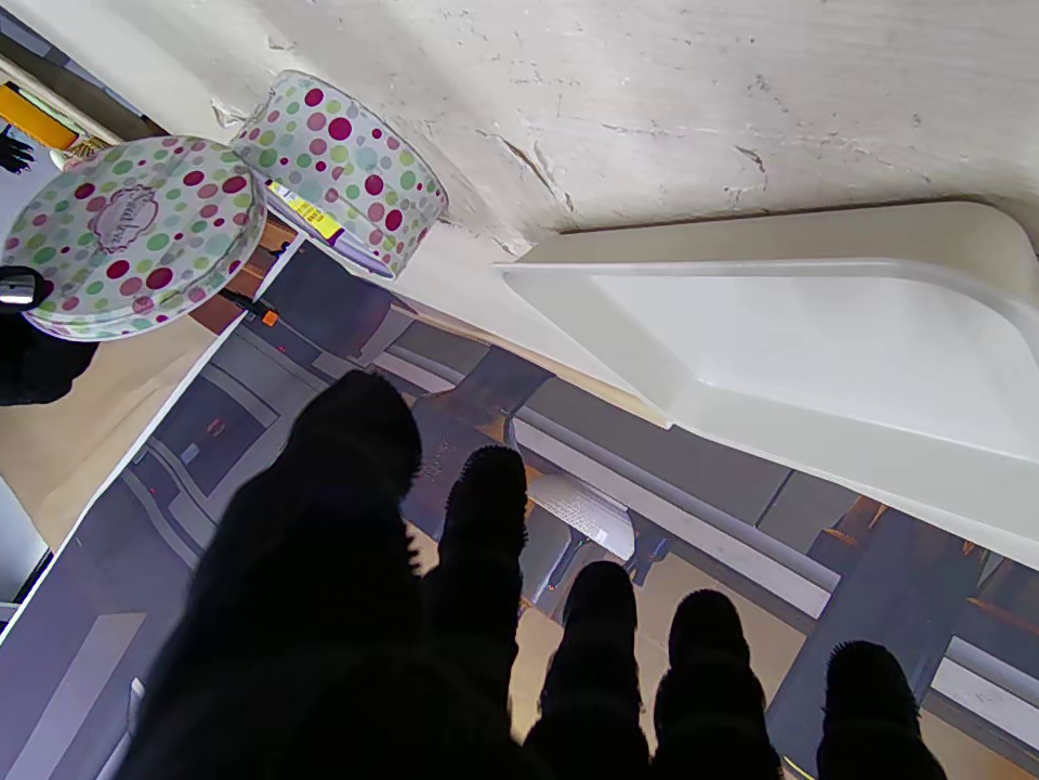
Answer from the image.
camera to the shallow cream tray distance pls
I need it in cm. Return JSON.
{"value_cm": 29.9}
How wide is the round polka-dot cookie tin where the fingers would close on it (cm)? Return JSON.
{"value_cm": 6.6}
